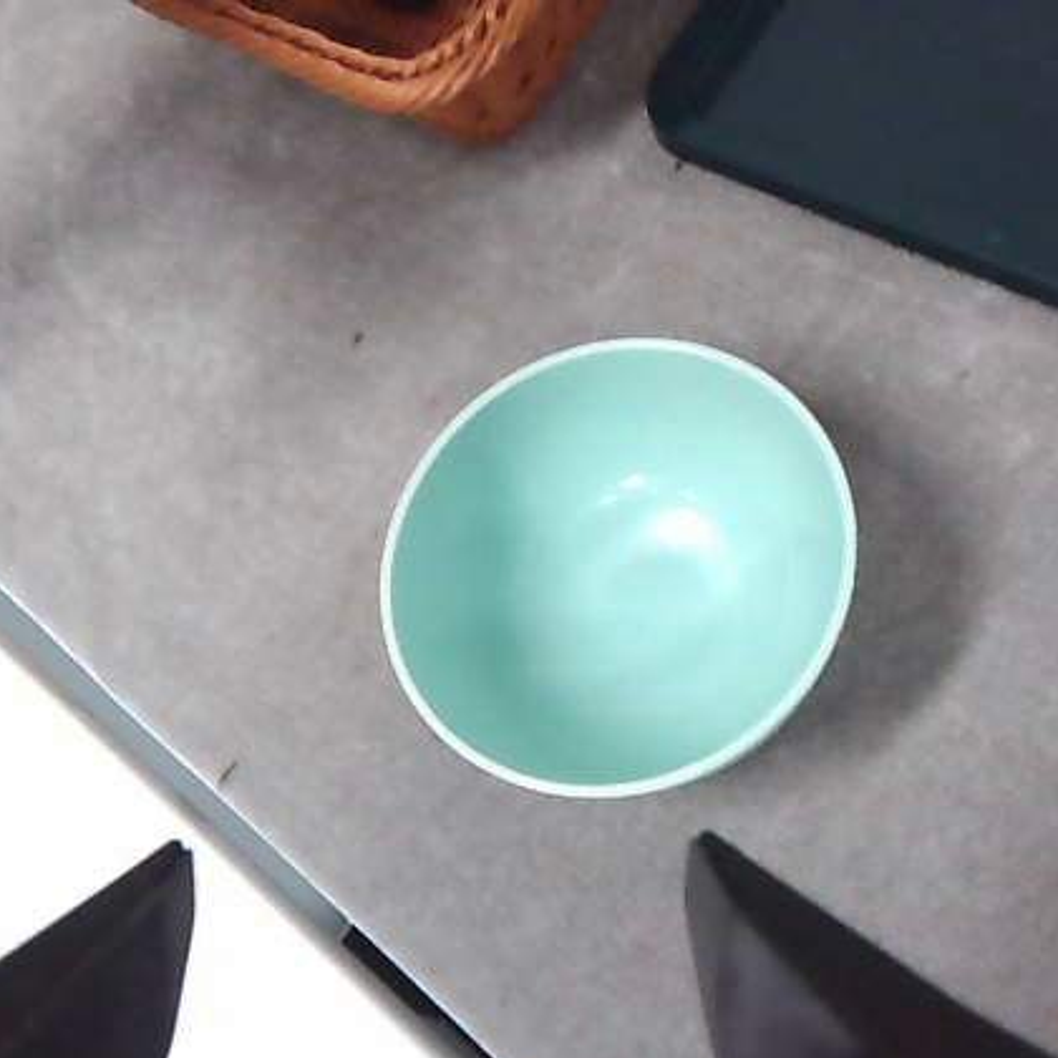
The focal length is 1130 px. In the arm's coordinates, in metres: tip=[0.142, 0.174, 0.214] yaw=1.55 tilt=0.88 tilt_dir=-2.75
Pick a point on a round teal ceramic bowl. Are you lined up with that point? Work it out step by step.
Round teal ceramic bowl: pixel (620, 555)
Spot straight below the gripper: (775, 1007)
Offset right in the picture ≈ -0.028 m
Offset up in the picture ≈ 0.123 m
Picture right, in the arm's axes = (cos(yaw), sin(yaw)) = (cos(1.55), sin(1.55)) = (0.021, 1.000)
Picture up, in the arm's axes = (-sin(yaw), cos(yaw)) = (-1.000, 0.021)
Move = offset right × picture right + offset up × picture up = -0.028 × (0.021, 1.000) + 0.123 × (-1.000, 0.021) = (-0.124, -0.025) m
Target = tip + move = (0.142, 0.174) + (-0.124, -0.025) = (0.018, 0.149) m
Length of the move = √((-0.124)² + (-0.025)²) = 0.126 m
Lined up (within 0.02 m)? 0.126 ≥ 0.02, so no
